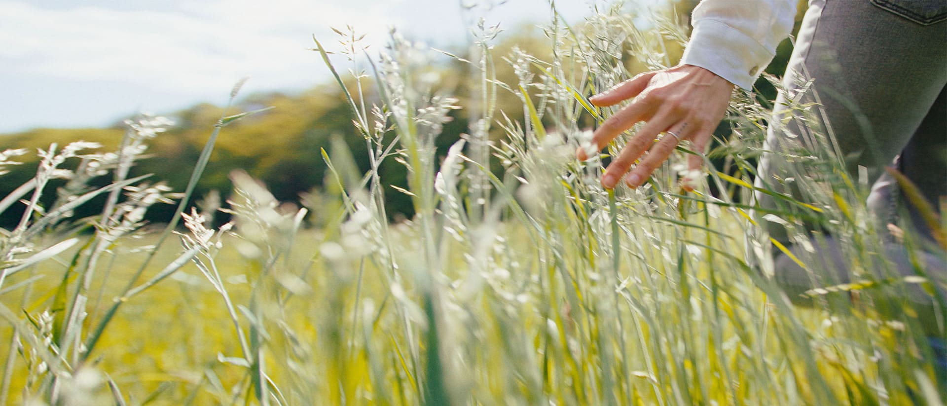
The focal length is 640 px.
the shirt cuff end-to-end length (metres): 0.090
